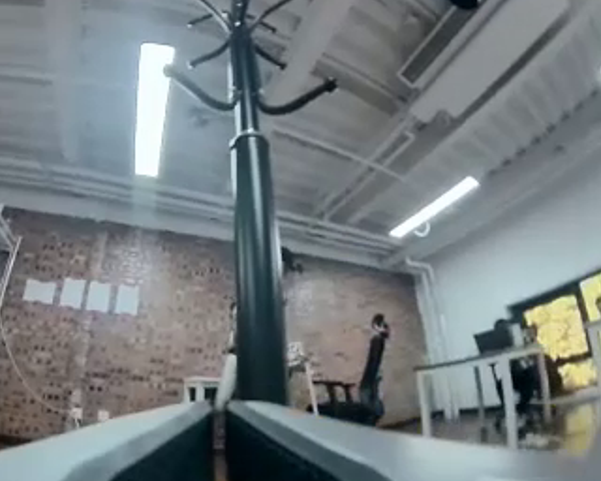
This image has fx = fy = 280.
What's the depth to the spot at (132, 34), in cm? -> Looking through the camera, the spot at (132, 34) is about 153.5 cm away.
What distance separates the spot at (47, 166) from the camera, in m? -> The spot at (47, 166) has a depth from the camera of 1.842 m.
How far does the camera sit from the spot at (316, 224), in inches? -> In camera coordinates, the spot at (316, 224) has a depth of 132.6 in.
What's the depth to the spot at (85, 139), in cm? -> Measured from the camera, the spot at (85, 139) is 209.1 cm away.
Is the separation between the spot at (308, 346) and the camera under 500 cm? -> yes
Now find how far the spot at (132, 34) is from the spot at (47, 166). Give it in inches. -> The actual distance between the spot at (47, 166) and the spot at (132, 34) is close to 54.9 in.
